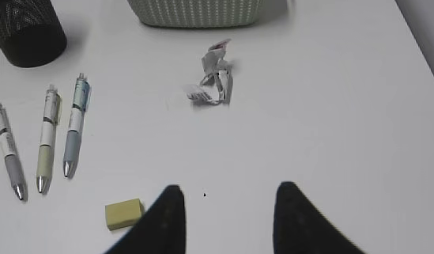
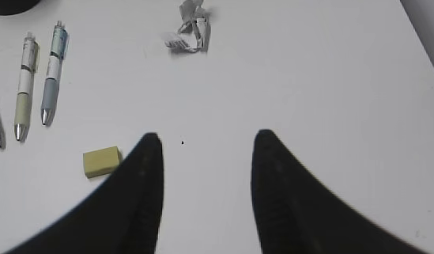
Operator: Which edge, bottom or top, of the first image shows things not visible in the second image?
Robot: Top
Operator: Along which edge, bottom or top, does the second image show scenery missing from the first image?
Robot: Bottom
